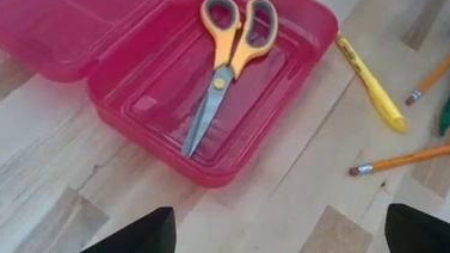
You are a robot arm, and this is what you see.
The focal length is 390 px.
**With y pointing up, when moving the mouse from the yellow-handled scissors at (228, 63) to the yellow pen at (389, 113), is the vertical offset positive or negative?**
negative

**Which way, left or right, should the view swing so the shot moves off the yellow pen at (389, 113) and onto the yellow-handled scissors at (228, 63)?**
left

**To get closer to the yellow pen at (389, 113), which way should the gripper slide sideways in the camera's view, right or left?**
right

